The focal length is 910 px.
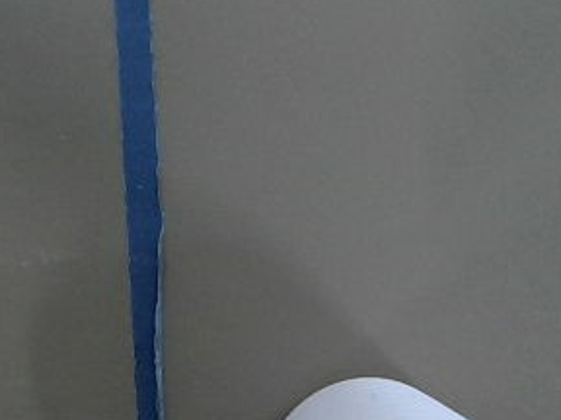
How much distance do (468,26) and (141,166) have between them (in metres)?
0.100

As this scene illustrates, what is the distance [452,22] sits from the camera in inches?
9.97

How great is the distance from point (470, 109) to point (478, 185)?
2.2 centimetres

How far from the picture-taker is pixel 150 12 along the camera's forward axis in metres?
0.244

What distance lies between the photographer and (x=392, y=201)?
25.7cm

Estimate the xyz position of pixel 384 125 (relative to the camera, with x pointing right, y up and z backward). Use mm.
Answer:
(29, 24, -254)

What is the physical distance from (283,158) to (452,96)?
0.051 metres

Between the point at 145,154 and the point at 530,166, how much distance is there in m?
0.109

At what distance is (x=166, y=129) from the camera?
0.248 m

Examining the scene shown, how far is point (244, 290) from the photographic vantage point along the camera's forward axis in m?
0.255

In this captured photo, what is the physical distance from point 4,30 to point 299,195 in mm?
92

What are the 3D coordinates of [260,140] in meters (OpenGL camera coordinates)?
(-0.006, 0.019, -0.251)

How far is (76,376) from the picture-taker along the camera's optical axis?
0.253 metres

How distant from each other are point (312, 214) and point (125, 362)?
0.066 m

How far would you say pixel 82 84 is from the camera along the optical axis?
24.4cm

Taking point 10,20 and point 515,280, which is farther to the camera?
point 515,280

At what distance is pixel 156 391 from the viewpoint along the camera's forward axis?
0.838ft

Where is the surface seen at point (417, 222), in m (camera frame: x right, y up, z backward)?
(0.039, -0.003, -0.258)

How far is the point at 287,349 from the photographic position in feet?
0.847
